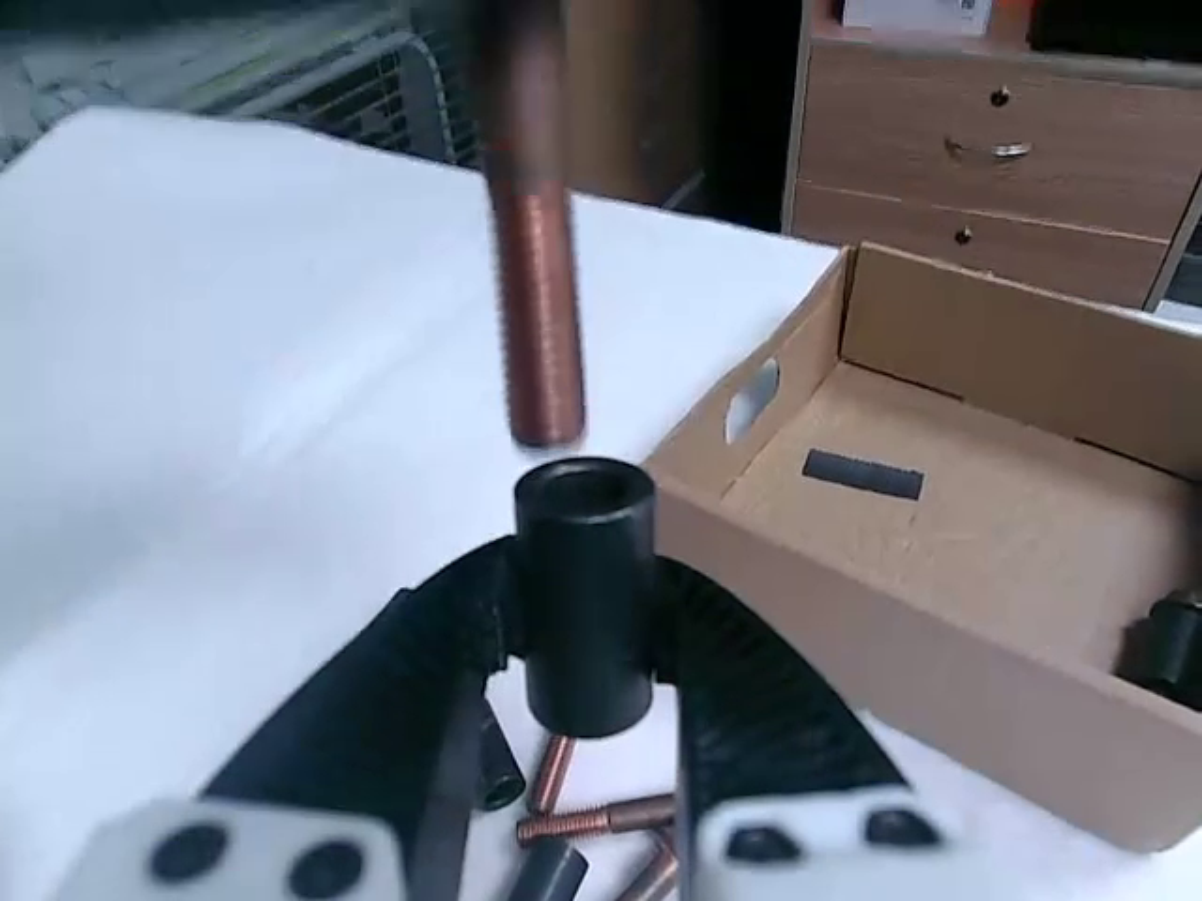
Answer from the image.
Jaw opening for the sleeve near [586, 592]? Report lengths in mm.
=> About 20 mm.
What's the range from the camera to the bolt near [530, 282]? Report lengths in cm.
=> About 10.4 cm.
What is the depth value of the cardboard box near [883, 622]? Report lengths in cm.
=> About 26.2 cm.
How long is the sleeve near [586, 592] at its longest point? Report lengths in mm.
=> About 44 mm.
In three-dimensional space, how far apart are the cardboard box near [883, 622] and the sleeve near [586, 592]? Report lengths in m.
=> About 0.168 m.
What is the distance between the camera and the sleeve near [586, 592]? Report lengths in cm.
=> About 12.2 cm.
